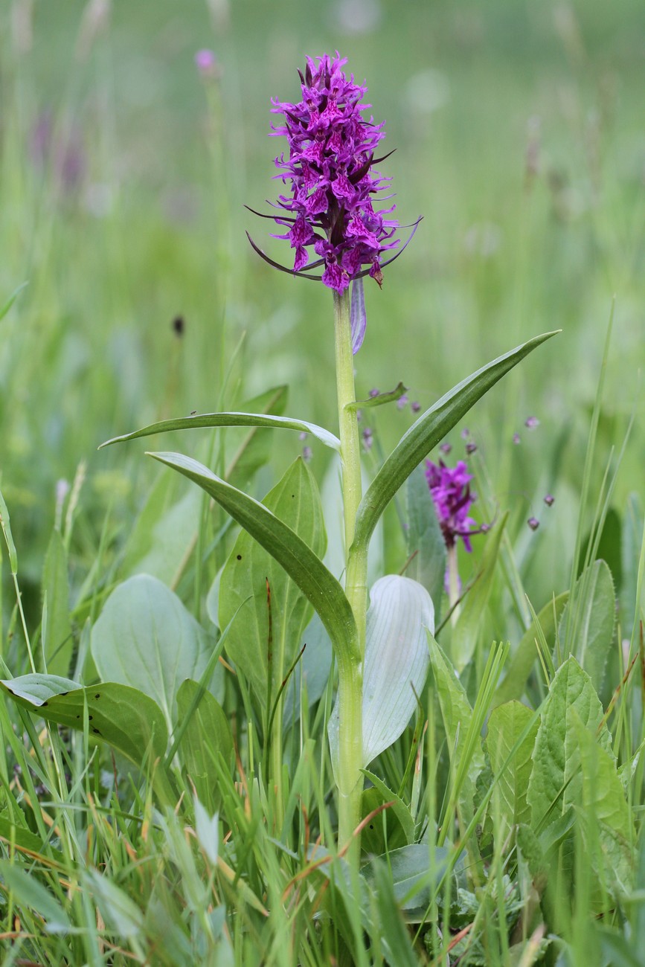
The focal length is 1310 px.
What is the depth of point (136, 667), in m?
0.40
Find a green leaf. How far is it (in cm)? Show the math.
Location: (281, 587)
Edge pixels: (260, 703), (299, 460)
Apparent size = √((299 − 260)² + (703 − 460)²) = 246 px
True size ≈ 7.4 cm
Distance from the camera = focal length × true size ÷ apparent size = 1310 × 7.4 ÷ 246 = 39.4 cm
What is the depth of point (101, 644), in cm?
40.2
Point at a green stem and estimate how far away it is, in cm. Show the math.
Location: (353, 588)
Edge pixels: (345, 294), (357, 866)
Apparent size = √((357 − 345)² + (866 − 294)²) = 572 px
True size ≈ 15.2 cm
Distance from the camera = focal length × true size ÷ apparent size = 1310 × 15.2 ÷ 572 = 34.8 cm
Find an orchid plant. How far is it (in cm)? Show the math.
Location: (347, 256)
Edge pixels: (329, 59), (358, 854)
Apparent size = √((358 − 329)² + (854 − 59)²) = 796 px
True size ≈ 20.9 cm
Distance from the camera = focal length × true size ÷ apparent size = 1310 × 20.9 ÷ 796 = 34.4 cm
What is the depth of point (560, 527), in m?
0.51
